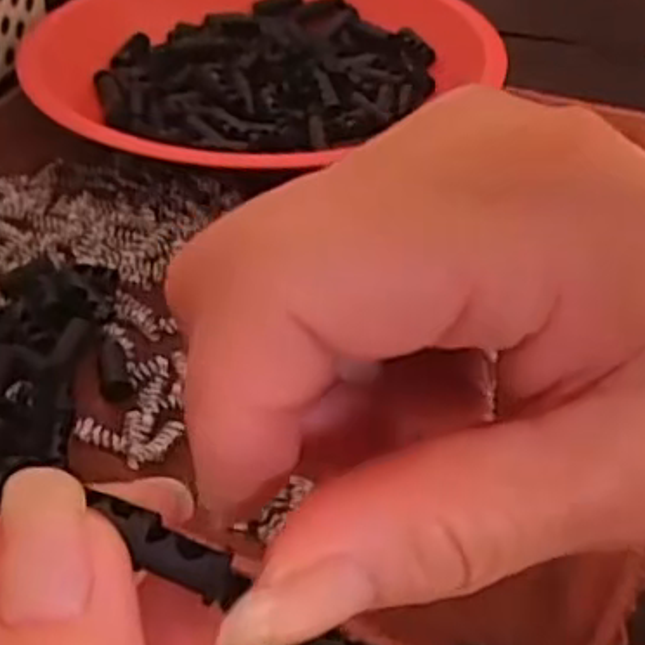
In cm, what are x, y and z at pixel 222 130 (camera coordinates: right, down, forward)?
(-3.7, -7.2, 37.4)

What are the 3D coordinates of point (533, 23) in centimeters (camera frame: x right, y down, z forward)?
(15.2, -21.5, 70.8)

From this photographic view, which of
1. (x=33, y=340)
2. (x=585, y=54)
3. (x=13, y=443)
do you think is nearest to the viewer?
(x=13, y=443)

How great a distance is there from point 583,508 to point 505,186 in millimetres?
46

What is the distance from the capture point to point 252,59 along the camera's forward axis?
419mm

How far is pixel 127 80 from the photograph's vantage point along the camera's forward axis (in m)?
0.426

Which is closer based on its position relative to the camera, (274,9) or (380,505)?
(380,505)

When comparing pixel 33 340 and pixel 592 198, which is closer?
pixel 592 198

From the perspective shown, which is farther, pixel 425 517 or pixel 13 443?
pixel 13 443

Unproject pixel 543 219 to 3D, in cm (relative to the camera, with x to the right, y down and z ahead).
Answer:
(2.8, -1.3, 12.6)

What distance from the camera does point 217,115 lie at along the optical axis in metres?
0.382

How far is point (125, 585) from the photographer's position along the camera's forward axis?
0.133m

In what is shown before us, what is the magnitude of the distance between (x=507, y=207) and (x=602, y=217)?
0.013m

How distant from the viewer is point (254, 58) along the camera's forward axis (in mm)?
421

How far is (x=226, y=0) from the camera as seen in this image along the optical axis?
1.670 feet

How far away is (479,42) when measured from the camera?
1.403 ft

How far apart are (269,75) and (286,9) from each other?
9.5cm

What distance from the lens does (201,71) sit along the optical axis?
1.333ft

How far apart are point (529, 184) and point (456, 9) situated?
1.117 feet

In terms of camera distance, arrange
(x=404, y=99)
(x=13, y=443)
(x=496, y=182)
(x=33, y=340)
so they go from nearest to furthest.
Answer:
(x=496, y=182) < (x=13, y=443) < (x=33, y=340) < (x=404, y=99)

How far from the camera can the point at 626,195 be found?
129 millimetres
